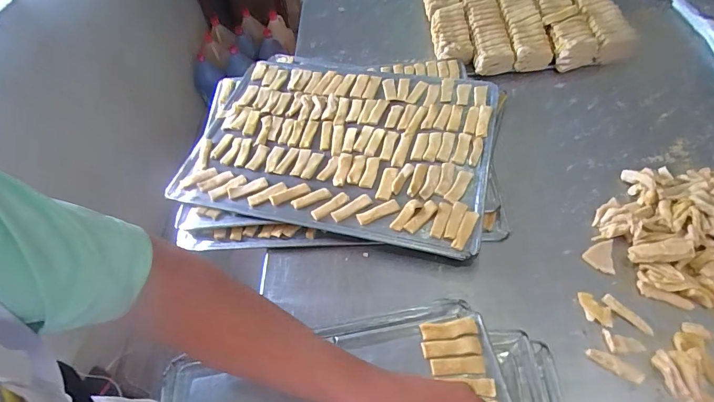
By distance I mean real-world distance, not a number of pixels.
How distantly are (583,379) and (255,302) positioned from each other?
34.0 centimetres

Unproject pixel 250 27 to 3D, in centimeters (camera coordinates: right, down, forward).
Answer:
(-64.7, -105.6, 235.5)

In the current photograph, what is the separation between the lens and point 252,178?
589 millimetres

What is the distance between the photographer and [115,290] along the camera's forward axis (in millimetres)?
300

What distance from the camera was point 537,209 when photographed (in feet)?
1.75

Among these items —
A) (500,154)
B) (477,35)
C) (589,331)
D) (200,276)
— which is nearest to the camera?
(200,276)

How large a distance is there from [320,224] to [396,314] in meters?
0.16

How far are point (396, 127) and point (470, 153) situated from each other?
0.12 m

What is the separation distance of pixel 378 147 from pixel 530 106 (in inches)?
10.82

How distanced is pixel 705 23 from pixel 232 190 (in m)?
0.88

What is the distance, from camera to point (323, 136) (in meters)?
0.63

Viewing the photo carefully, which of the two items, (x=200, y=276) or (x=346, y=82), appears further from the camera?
(x=346, y=82)

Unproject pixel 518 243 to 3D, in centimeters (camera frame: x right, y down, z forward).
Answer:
(21.0, 5.5, 50.4)

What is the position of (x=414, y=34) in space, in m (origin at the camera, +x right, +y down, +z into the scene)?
(0.120, -0.351, 0.818)

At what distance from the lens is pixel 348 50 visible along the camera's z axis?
760 millimetres

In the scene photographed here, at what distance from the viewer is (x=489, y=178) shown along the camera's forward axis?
0.55 m

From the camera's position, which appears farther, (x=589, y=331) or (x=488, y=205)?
(x=488, y=205)

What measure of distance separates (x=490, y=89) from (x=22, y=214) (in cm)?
62.2

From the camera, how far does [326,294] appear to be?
48.6cm

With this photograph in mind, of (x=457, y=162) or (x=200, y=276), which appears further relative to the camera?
(x=457, y=162)

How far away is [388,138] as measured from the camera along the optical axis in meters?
0.61

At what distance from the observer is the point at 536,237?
0.51 metres

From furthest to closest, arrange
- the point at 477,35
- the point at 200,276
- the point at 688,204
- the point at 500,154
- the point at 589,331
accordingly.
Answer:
the point at 477,35
the point at 500,154
the point at 688,204
the point at 589,331
the point at 200,276
